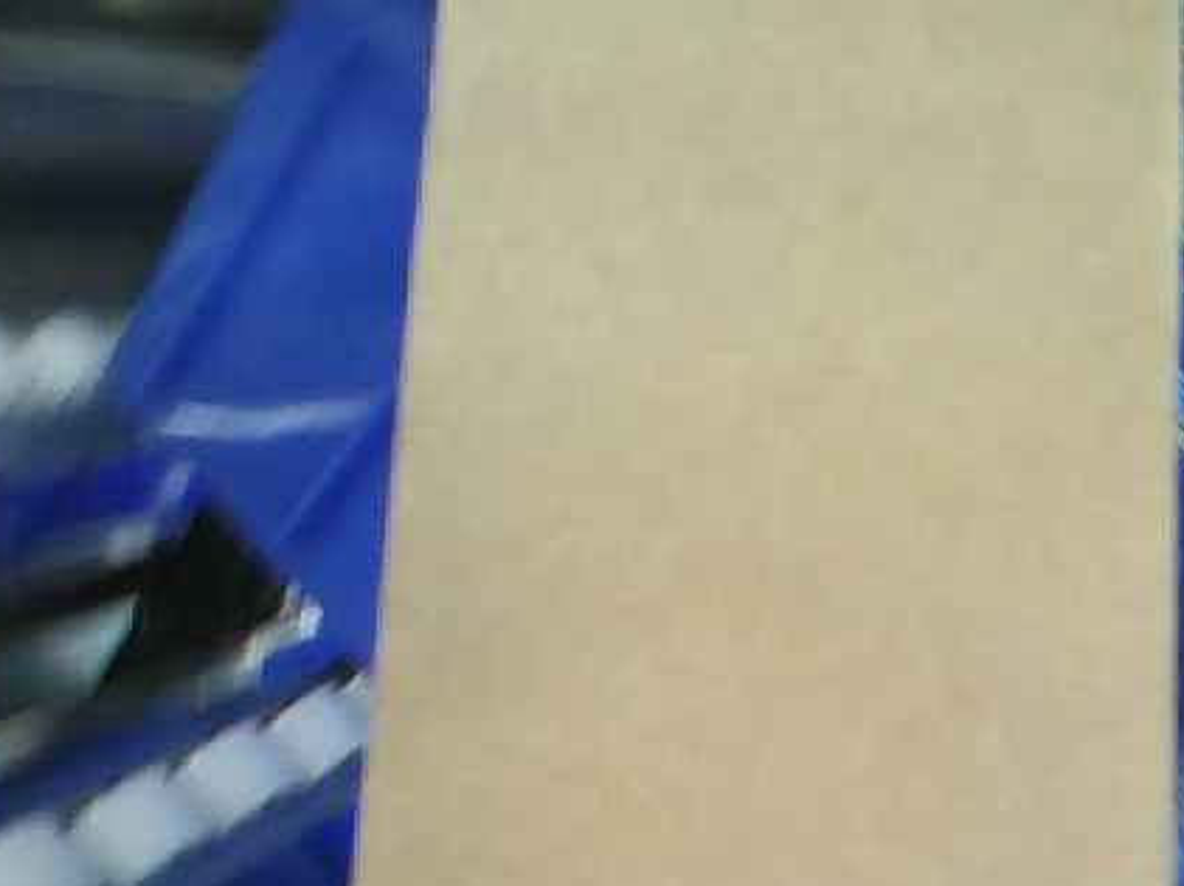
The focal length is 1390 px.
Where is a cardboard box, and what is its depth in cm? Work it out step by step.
Position in the image: (757, 676)
Opposite edges: (381, 673), (1174, 676)
Size in the image = sqrt((1174 - 381)**2 + (676 - 673)**2) = 793 px
Real size ~ 5.4 cm
Distance = focal length * real size / size in the image = 1390 * 5.4 / 793 = 9.5 cm
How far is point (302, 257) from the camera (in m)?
0.399
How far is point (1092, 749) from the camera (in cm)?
9.3
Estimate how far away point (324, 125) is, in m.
0.383
